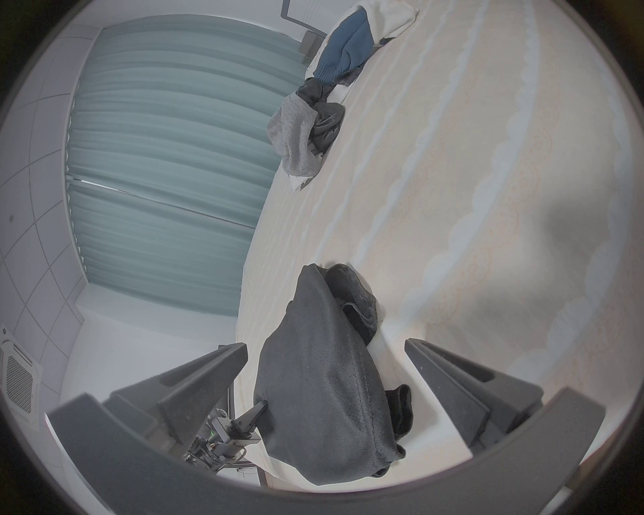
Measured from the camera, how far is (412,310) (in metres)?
0.107

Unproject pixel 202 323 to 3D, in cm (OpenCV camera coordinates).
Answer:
(-169.3, 93.3, 207.9)

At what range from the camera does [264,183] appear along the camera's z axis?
1.420 meters

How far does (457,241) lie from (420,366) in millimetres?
75

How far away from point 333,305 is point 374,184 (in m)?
0.129

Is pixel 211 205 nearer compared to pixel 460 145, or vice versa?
pixel 460 145

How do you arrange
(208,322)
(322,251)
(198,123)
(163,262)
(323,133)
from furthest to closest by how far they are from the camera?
1. (208,322)
2. (163,262)
3. (198,123)
4. (323,133)
5. (322,251)

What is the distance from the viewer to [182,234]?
145.8 centimetres

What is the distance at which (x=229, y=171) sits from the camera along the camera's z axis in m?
1.271

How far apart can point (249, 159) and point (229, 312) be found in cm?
206.3

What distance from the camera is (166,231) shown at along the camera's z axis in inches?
54.24

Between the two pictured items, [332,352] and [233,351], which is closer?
[233,351]

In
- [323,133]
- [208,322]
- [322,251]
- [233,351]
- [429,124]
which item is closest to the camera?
[233,351]

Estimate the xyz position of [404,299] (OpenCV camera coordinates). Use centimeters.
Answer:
(5.9, 3.0, 11.5)

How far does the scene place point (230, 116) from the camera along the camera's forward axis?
3.330ft

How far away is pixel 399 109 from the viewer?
15.1 cm

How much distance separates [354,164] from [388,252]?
0.145 metres

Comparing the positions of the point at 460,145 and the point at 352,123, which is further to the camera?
the point at 352,123

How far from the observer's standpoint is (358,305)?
14.0 centimetres

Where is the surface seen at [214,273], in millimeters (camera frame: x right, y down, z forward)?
(-1255, 182, 1834)

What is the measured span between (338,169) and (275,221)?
419 mm

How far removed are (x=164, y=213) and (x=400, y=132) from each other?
1.966 m

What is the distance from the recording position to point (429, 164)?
0.375ft
